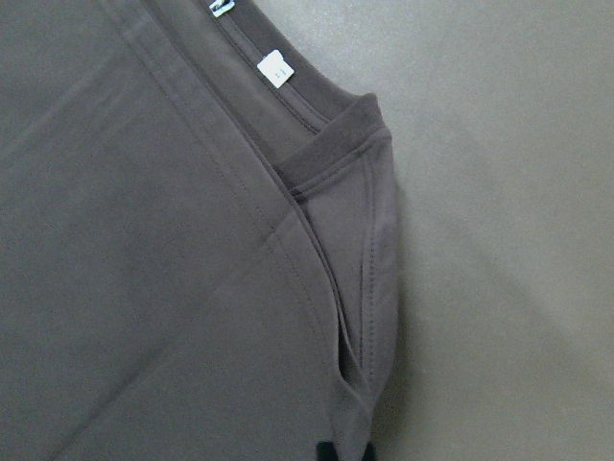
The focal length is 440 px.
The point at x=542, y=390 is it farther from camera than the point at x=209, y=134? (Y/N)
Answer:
N
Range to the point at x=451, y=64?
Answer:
21 cm
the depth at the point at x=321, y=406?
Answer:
20 cm
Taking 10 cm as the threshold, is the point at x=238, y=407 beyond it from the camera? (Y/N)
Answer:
Y
